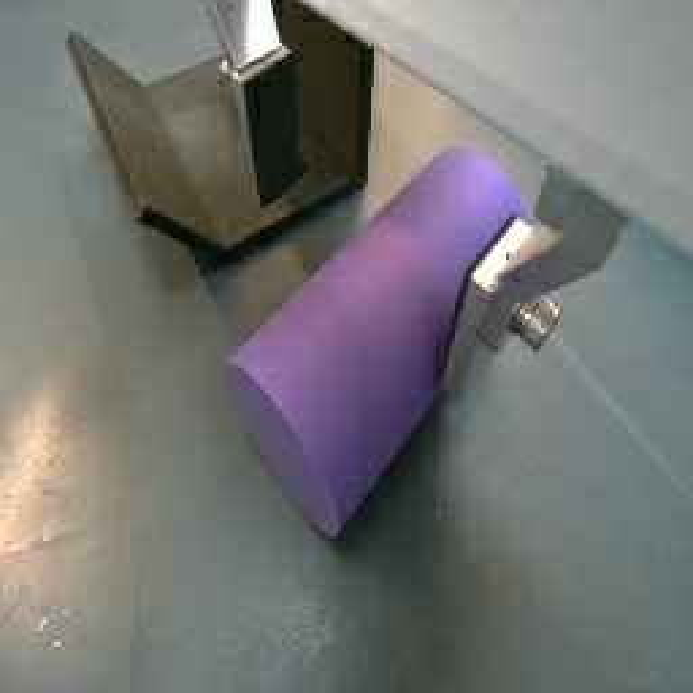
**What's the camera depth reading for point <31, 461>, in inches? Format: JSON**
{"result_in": 5.9}

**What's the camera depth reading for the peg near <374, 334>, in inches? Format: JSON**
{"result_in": 4.6}

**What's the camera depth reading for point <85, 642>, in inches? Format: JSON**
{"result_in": 4.9}

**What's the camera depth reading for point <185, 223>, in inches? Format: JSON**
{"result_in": 6.6}

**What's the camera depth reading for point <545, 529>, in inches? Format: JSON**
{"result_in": 5.5}

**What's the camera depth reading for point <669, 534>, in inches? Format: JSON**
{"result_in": 5.4}

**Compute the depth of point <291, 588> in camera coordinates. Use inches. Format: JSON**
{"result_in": 5.1}

